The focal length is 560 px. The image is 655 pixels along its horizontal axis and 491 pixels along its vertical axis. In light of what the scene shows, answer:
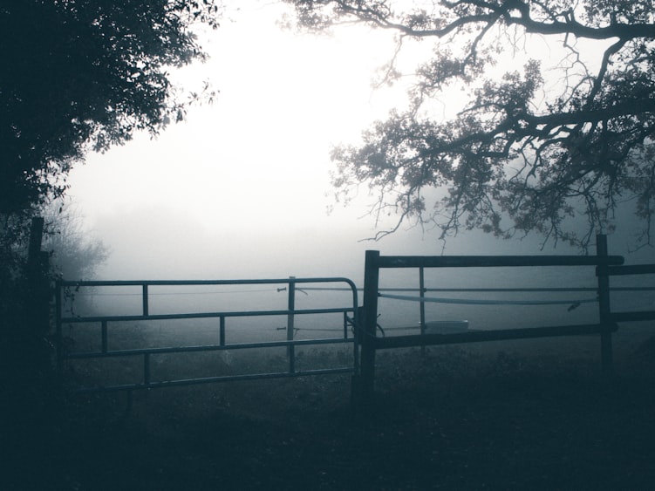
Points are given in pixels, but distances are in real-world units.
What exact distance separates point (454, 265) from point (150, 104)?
3.79 m

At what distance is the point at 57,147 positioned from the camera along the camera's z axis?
5.31 meters

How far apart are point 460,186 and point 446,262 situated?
897 centimetres

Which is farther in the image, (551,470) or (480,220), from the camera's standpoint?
(480,220)

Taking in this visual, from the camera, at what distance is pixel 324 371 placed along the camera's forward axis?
21.8ft

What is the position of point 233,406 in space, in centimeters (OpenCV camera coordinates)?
(-109, 187, 647)

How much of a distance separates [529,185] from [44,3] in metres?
15.6

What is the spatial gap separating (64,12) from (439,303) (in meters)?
38.5

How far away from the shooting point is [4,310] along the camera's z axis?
4519 mm

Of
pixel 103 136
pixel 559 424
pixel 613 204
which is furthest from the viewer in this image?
pixel 613 204

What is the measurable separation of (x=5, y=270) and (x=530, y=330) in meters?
5.42

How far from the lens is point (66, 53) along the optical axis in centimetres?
475

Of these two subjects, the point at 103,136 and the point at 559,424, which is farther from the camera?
the point at 103,136

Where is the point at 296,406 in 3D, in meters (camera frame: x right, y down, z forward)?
(-0.35, 1.85, 6.43)

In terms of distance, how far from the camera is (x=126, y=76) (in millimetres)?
5525

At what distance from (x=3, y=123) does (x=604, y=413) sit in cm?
613

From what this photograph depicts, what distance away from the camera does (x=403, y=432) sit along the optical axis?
5.46m

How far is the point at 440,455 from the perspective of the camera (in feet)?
15.9

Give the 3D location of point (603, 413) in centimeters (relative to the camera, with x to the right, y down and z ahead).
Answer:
(275, 168, 574)

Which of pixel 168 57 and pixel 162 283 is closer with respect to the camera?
pixel 162 283

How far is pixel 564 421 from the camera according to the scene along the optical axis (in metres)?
5.56

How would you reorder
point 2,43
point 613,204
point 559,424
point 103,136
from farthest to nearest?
1. point 613,204
2. point 103,136
3. point 559,424
4. point 2,43

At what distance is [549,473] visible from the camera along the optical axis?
4338 mm
